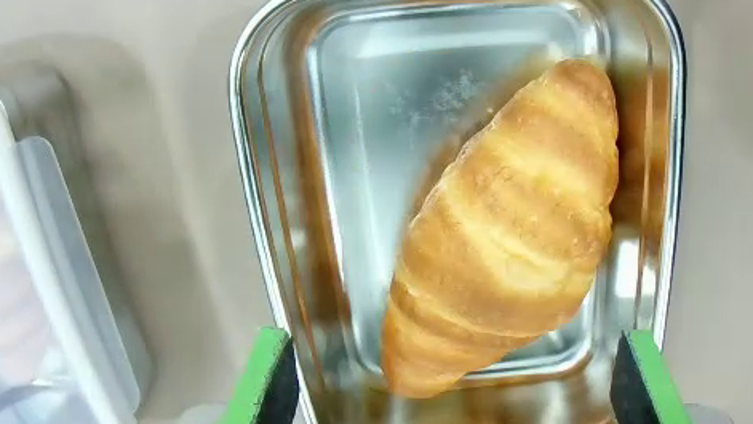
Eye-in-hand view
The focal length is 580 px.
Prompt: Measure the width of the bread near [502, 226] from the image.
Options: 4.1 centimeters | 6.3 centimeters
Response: 6.3 centimeters

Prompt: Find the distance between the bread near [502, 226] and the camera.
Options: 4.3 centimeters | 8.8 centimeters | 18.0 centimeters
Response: 18.0 centimeters

